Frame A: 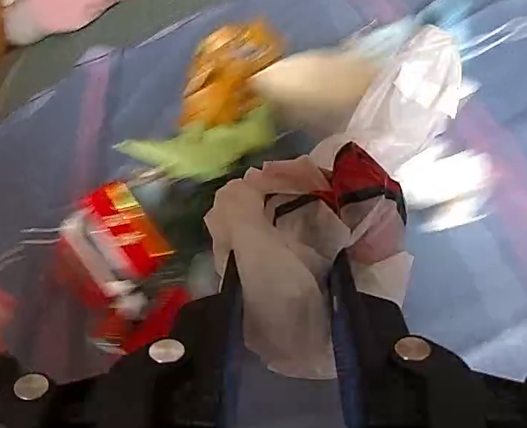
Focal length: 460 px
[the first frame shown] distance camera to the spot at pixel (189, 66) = 48.1 cm.
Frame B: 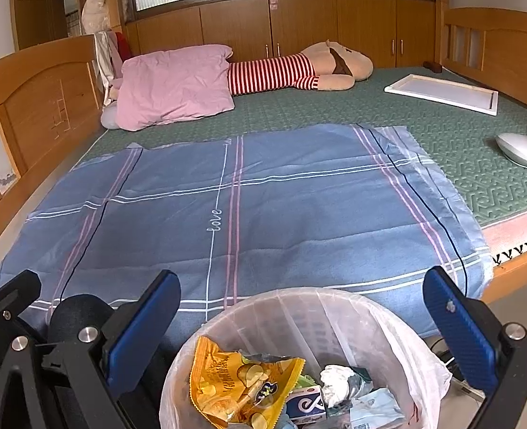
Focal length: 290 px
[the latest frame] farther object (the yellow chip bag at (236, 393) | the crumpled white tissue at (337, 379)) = The crumpled white tissue.
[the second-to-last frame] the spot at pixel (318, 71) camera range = 24.7 cm.
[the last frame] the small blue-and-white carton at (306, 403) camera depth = 30.5 cm.
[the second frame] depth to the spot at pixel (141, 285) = 43.7 cm.
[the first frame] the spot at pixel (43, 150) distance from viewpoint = 50.7 cm.
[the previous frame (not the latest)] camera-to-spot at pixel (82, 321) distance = 32.6 cm.
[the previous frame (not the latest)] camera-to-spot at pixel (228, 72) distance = 33.7 cm.
